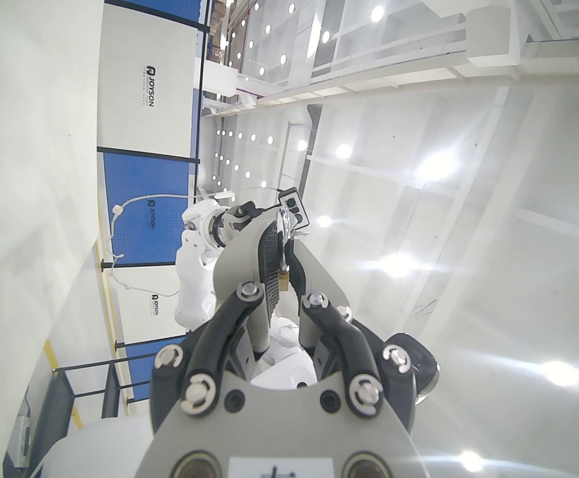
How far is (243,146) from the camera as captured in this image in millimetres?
14156

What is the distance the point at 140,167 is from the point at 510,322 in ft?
26.116

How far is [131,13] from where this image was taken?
2045mm

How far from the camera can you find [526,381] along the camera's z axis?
441.3 centimetres

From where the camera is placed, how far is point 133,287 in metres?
3.472

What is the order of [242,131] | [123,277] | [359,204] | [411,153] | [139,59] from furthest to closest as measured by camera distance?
[242,131]
[359,204]
[411,153]
[123,277]
[139,59]

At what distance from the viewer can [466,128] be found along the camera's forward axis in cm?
597.6

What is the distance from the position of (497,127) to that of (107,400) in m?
8.625

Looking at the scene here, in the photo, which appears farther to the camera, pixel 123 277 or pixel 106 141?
pixel 123 277

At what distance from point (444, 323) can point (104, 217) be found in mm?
8097

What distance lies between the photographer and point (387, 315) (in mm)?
7753

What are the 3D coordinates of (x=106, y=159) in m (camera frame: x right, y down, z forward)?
(-2.175, -0.944, 2.605)

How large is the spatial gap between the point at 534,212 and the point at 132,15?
7.774 m

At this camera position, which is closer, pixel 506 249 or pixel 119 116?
pixel 119 116

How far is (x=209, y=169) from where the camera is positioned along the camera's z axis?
1435.0 cm

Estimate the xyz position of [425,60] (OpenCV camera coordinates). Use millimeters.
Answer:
(3225, -4218, 5203)

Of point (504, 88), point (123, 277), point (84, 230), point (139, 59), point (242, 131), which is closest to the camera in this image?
point (84, 230)

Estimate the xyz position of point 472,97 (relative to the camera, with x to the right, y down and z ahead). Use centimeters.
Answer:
(482.7, -372.6, 574.4)

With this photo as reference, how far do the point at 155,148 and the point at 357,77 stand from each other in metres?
7.015

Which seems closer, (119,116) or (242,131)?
(119,116)

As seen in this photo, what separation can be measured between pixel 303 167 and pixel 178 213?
8.986m

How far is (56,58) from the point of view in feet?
0.835

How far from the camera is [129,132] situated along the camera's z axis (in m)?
2.551
